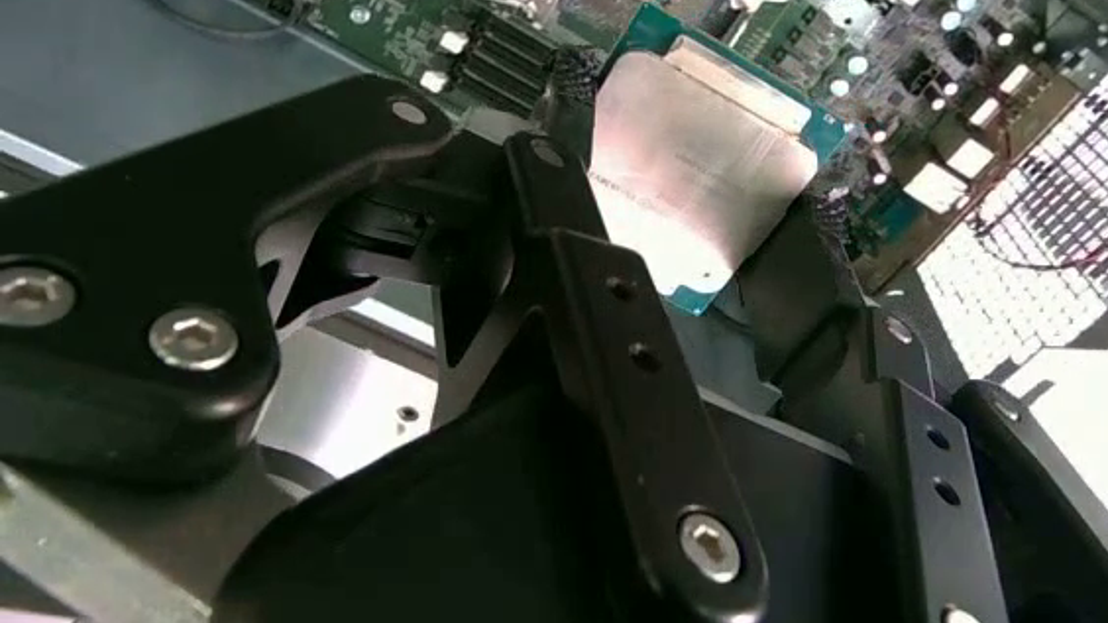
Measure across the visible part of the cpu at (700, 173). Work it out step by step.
True size ≈ 4.3 cm
Edges: (595, 92), (772, 229)
Size in pixels = √((772 - 595)² + (229 - 92)²) = 224 px
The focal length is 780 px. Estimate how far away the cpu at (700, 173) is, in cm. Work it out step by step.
Distance = focal length × true size / size in pixels = 780 × 4.3 / 224 = 15.0 cm
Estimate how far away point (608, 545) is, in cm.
6.3
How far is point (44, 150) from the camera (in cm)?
19.9
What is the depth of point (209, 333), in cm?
6.4
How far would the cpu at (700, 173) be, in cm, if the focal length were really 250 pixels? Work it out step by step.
Distance = focal length × true size / size in pixels = 250 × 4.3 / 224 = 4.8 cm
